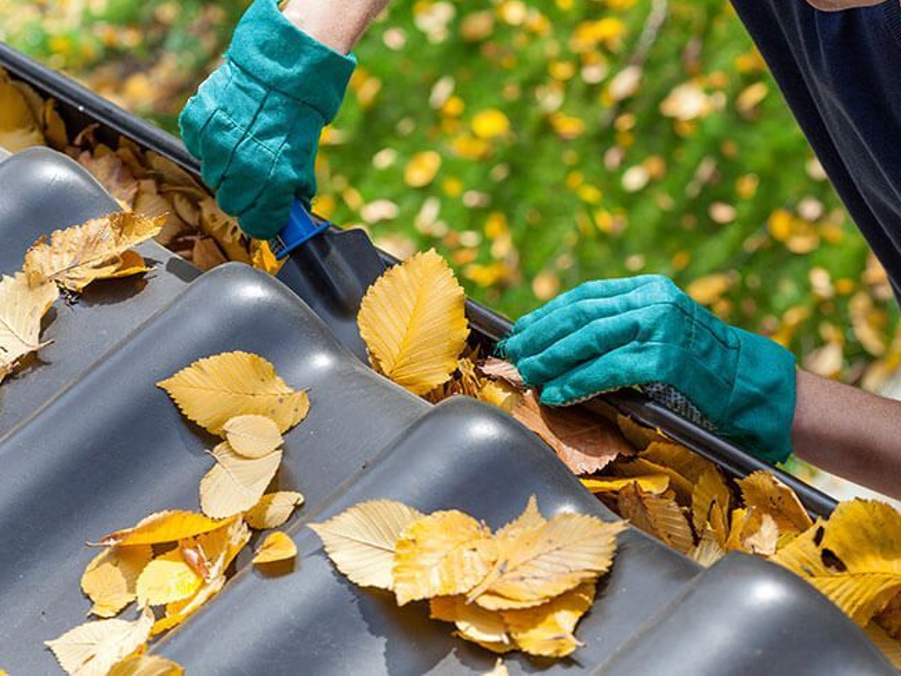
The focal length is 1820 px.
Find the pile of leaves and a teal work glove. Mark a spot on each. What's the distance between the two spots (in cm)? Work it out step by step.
Pile of leaves: at (478, 568), depth ~ 109.9 cm
Teal work glove: at (658, 358), depth ~ 129.1 cm
Difference in the image plane ~ 17.5 cm
Depth difference = 129.1 - 109.9 = 19.2 cm
Distance = sqrt(difference in the image plane**2 + depth difference**2) = sqrt(17.5**2 + 19.2**2) = 26.0 cm
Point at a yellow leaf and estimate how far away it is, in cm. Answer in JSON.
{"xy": [860, 557], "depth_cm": 115.8}
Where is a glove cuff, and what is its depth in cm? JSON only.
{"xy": [763, 398], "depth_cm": 134.5}
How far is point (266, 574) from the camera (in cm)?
112.5
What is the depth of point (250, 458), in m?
1.194
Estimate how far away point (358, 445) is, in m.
1.204
